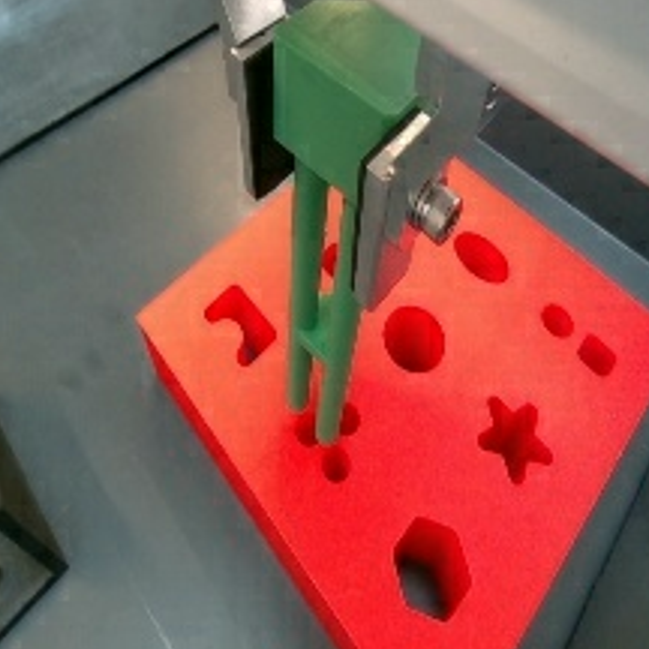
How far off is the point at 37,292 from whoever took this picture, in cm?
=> The depth is 34.0 centimeters.
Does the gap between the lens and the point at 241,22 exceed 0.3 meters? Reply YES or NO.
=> NO.
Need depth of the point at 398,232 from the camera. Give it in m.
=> The depth is 0.121 meters.
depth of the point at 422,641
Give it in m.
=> I'd estimate 0.206 meters.
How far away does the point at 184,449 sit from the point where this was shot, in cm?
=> I'd estimate 29.2 centimeters.
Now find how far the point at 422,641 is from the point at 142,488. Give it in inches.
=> My estimate is 6.8 inches.
